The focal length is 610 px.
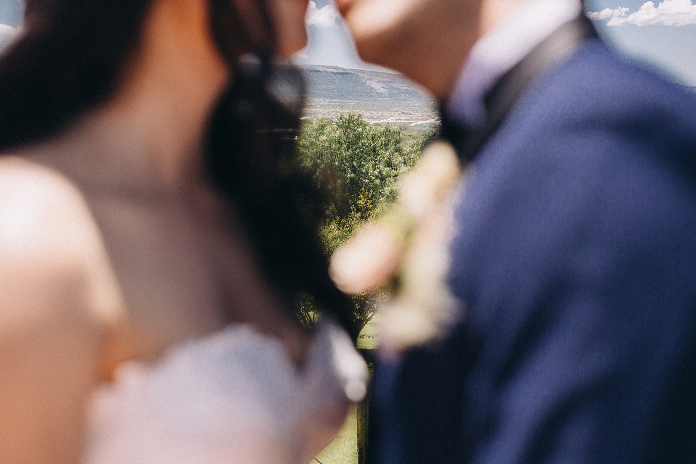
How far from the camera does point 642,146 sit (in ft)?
3.38

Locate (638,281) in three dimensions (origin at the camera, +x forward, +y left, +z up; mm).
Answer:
(956, -446, -76)

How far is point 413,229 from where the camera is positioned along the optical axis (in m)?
1.48

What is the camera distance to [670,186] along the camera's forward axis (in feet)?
3.32

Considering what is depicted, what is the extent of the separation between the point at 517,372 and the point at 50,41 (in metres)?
1.28

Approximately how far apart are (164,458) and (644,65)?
1355 millimetres

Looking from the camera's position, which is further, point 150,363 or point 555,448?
point 150,363

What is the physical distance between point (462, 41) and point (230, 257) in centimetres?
92

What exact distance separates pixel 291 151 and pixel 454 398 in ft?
5.24

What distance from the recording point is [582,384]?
950 mm

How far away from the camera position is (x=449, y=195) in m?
1.29

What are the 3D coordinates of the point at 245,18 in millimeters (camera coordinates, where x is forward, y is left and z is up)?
(1556, 268, 557)

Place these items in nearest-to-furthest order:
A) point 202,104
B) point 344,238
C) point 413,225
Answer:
point 413,225 → point 202,104 → point 344,238

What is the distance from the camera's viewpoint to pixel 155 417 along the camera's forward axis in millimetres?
1418

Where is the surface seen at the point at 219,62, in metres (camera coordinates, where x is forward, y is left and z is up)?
(1.66, 0.36, 0.47)

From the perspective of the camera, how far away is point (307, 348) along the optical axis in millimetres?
1871

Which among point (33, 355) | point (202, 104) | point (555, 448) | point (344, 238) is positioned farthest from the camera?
point (344, 238)

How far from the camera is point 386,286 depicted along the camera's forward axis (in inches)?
61.7

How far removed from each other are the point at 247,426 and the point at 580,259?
0.94 meters

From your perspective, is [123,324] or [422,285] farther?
[123,324]

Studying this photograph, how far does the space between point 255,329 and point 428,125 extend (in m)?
1.09

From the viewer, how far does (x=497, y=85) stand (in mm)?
1284

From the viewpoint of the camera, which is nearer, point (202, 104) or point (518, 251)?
point (518, 251)
